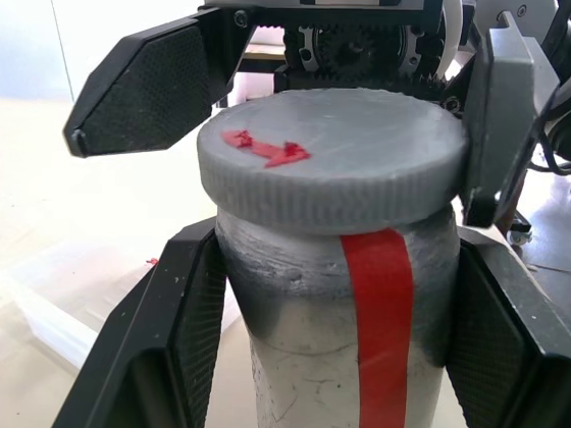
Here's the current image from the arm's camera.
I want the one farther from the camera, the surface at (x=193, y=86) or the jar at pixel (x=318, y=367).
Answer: the surface at (x=193, y=86)
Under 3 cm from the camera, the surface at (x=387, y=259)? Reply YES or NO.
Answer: NO
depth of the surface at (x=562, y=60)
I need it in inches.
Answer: 8.7 in
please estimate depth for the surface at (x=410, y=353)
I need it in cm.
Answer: 7.2 cm
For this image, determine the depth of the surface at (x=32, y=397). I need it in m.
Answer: 0.224 m
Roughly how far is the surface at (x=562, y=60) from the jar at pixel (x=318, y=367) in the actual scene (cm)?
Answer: 24.4 cm
